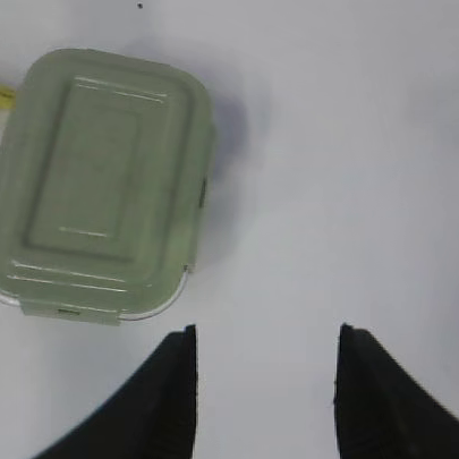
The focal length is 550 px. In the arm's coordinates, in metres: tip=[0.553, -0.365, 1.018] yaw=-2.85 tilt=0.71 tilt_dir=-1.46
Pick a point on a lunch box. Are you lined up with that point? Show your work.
Lunch box: at (93, 181)
Spot straight below the gripper: (203, 390)
Offset right in the image ≈ -0.061 m
Offset up in the image ≈ 0.101 m
Image right, in the arm's axes = (cos(yaw), sin(yaw)) = (cos(-2.85), sin(-2.85)) = (-0.958, -0.287)
Image up, in the arm's axes = (-sin(yaw), cos(yaw)) = (0.287, -0.958)
Move = offset right × image right + offset up × image up = -0.061 × (-0.958, -0.287) + 0.101 × (0.287, -0.958) = (0.087, -0.079) m
Goal = tip + move = (0.553, -0.365) + (0.087, -0.079) = (0.640, -0.444) m
Length of the move = √(0.087² + (-0.079)²) = 0.118 m
Lined up (within 0.02 m)? 0.118 ≥ 0.02, so no
